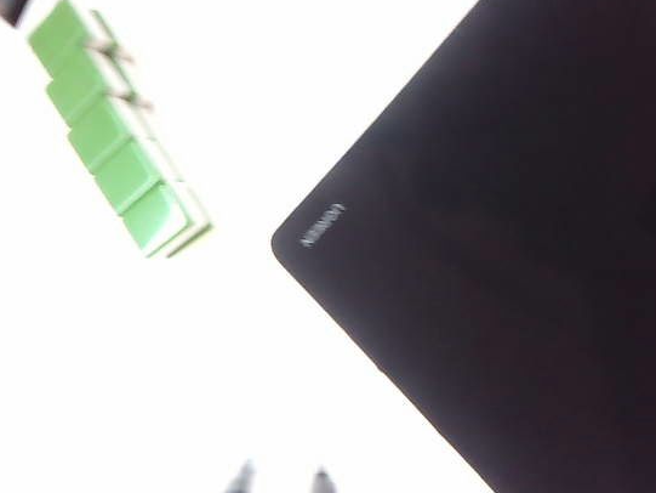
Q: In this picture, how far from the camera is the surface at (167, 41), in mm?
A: 387mm
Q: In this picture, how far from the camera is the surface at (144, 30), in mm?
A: 391mm
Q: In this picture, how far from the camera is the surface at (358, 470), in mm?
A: 368mm
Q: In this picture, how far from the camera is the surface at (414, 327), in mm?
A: 345mm
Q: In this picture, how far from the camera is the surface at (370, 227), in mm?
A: 349mm
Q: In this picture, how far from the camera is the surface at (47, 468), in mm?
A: 455mm
